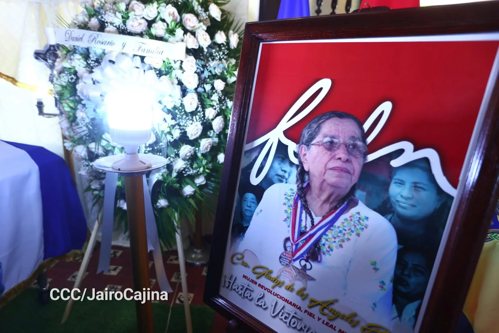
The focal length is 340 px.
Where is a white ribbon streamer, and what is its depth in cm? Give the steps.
Pixel: (119, 43)
Opposite edges: (45, 32), (185, 52)
Apparent span = sqrt((185 - 45)**2 + (52 - 32)**2) = 141 px
Physical span ~ 58.0 cm
Distance from the camera = focal length * physical span / apparent span = 340 * 58.0 / 141 = 139.9 cm
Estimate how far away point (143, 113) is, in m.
1.083
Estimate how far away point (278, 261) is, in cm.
102.4
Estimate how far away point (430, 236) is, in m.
0.803
